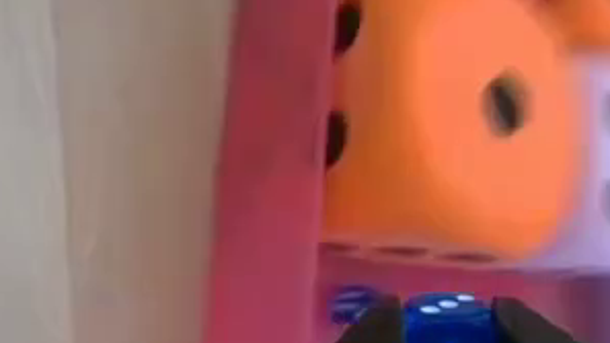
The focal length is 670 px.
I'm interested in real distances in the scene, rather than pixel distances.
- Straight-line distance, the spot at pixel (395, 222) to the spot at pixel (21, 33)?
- 0.115 meters
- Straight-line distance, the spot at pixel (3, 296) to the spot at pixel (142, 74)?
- 0.076 meters
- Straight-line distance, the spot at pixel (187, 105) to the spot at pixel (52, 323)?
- 0.077 meters
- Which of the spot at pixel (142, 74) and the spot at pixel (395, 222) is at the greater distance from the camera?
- the spot at pixel (142, 74)
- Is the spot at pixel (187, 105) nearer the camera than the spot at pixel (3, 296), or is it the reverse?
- the spot at pixel (3, 296)
